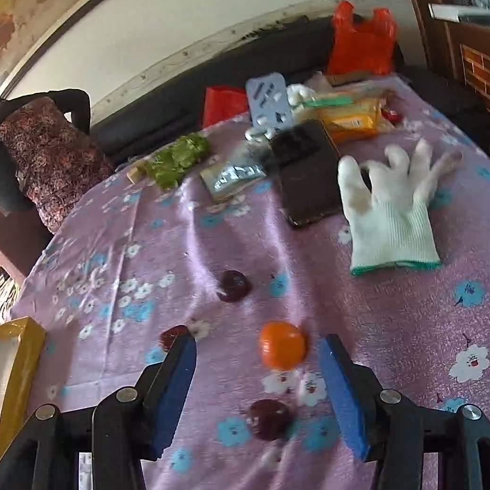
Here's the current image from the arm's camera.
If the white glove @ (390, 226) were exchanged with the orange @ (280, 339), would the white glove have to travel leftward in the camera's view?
yes
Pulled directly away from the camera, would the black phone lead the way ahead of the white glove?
yes
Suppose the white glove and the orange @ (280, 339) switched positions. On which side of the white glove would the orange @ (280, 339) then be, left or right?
right
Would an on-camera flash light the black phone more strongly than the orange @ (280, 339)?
no
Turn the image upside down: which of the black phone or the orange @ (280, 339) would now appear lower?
the black phone
